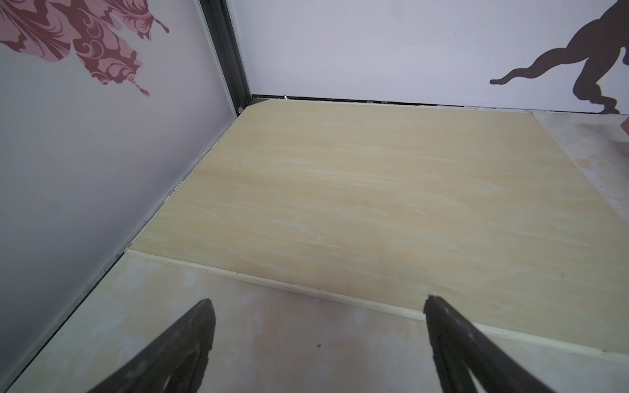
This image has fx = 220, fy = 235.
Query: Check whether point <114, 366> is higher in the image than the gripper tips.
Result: no
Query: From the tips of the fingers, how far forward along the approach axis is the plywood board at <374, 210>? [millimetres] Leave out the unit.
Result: 131
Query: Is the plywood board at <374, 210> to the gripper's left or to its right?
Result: right
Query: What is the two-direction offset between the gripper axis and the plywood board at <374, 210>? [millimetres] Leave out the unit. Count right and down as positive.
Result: 60, 34
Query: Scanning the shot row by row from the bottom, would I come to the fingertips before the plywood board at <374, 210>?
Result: yes
